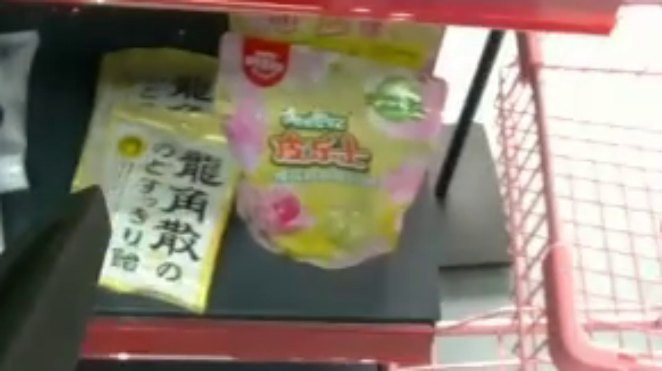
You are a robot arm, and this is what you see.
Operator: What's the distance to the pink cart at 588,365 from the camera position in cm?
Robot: 42.2 cm
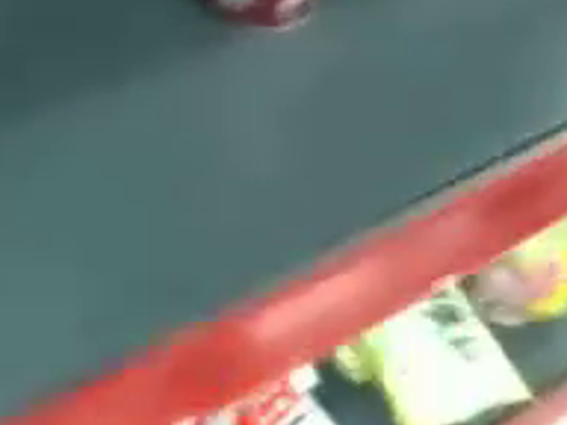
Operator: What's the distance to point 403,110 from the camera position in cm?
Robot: 49.5 cm
